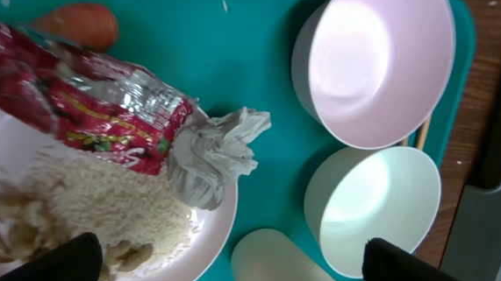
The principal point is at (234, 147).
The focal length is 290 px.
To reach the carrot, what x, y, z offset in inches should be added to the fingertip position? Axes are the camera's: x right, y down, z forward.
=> -3.2, -4.0, 2.2
